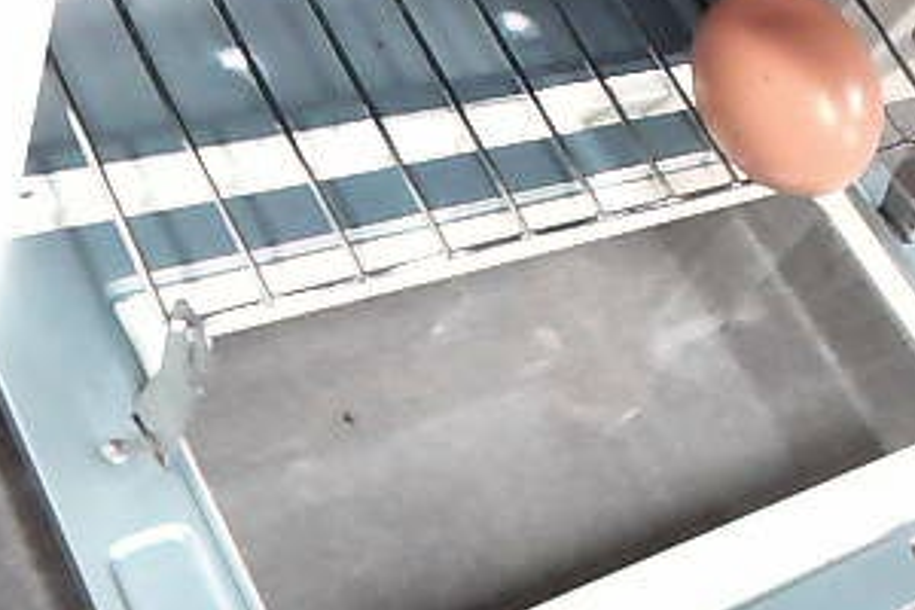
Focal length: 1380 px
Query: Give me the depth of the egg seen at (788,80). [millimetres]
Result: 341
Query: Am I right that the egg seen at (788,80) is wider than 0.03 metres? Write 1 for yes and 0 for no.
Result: 1
